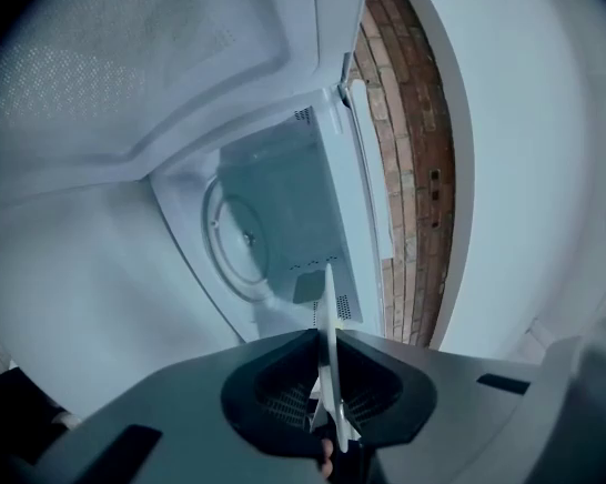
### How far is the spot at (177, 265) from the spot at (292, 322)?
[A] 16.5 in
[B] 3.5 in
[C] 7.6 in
C

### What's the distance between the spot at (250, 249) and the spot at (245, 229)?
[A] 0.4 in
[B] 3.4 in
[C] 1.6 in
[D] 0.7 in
C

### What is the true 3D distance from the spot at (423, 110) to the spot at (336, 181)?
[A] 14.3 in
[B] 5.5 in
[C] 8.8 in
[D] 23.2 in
D

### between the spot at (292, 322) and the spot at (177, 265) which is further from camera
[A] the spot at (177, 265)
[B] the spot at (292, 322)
B

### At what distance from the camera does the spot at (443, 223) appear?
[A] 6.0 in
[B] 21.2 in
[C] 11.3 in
B

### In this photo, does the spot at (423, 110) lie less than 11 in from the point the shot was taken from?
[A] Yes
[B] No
B

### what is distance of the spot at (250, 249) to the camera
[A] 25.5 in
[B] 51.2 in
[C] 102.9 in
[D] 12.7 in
D

